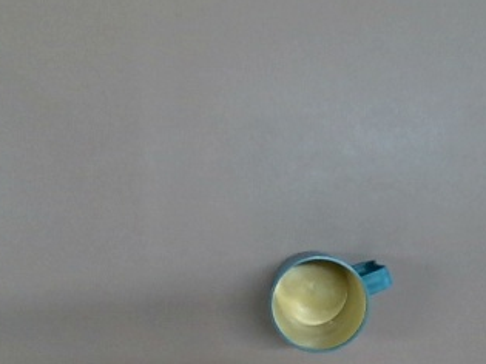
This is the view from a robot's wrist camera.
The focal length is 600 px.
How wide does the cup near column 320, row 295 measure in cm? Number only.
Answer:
9.5
